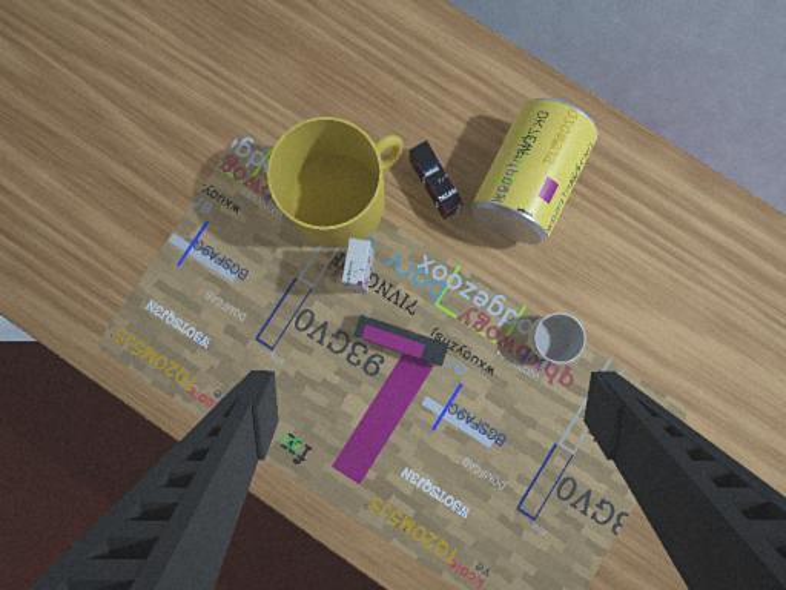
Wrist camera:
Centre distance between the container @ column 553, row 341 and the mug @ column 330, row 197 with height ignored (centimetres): 24 cm
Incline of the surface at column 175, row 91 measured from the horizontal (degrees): 0 degrees
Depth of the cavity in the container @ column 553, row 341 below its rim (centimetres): 3 cm
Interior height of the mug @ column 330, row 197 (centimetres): 8 cm
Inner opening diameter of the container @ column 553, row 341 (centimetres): 4 cm
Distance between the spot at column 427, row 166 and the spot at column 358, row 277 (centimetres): 13 cm
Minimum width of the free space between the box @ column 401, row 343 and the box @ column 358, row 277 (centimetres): 2 cm
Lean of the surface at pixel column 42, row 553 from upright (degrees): 0 degrees
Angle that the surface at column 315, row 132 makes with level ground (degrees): 90 degrees
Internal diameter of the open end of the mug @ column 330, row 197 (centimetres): 9 cm
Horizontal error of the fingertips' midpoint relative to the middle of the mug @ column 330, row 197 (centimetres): 16 cm
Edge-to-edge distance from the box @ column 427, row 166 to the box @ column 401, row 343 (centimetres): 11 cm
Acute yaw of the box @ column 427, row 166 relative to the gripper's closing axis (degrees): 60 degrees
